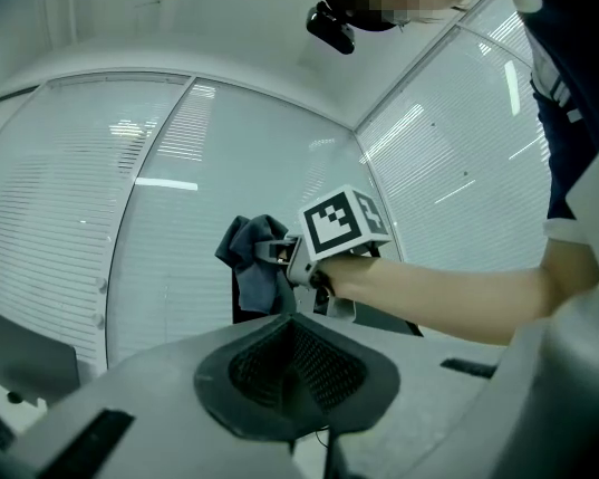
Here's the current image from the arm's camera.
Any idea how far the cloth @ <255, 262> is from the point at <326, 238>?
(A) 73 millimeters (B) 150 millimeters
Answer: B
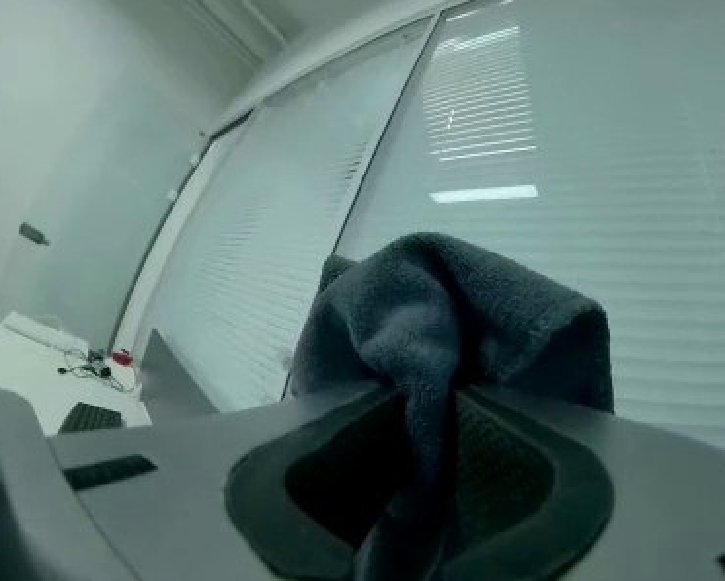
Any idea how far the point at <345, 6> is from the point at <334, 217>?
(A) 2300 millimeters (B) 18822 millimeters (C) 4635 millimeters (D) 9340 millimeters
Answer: A
